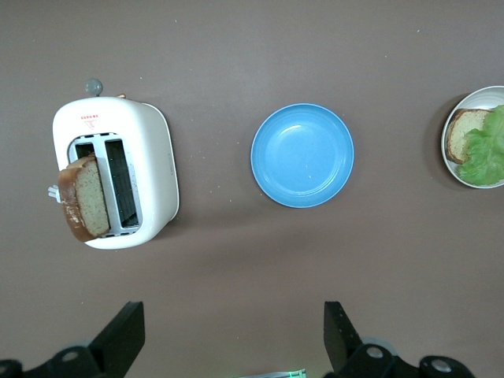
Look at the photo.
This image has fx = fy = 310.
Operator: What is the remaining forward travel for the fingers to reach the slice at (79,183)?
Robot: The slice at (79,183) is 22.4 cm ahead.
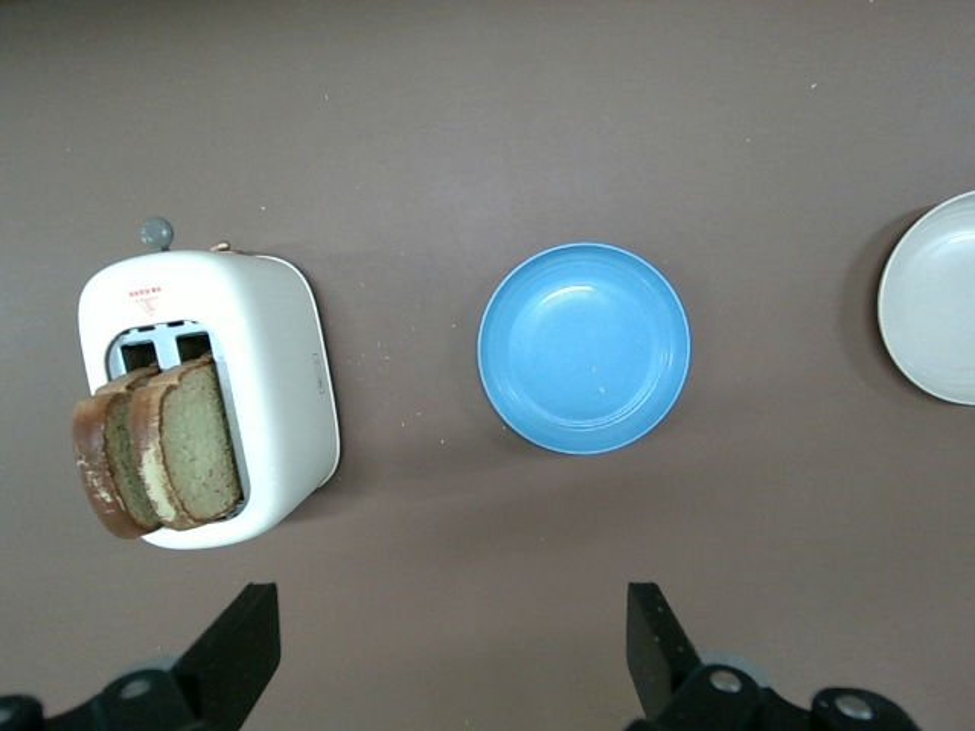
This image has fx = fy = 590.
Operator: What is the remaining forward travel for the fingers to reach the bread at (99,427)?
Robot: The bread at (99,427) is 20.2 cm ahead.
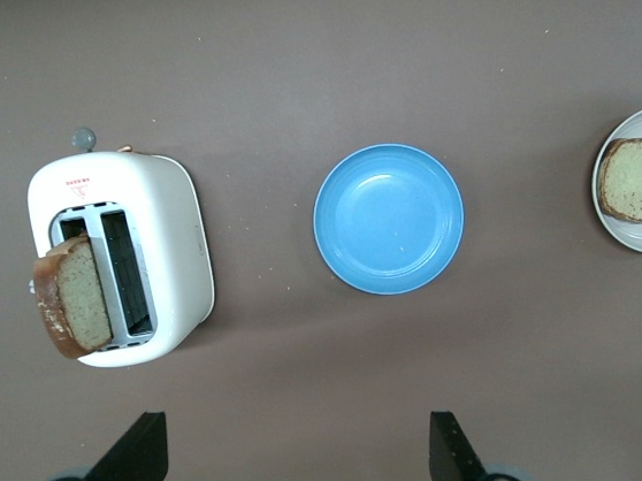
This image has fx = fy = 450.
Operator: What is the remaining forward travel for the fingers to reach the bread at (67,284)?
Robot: The bread at (67,284) is 23.6 cm ahead.
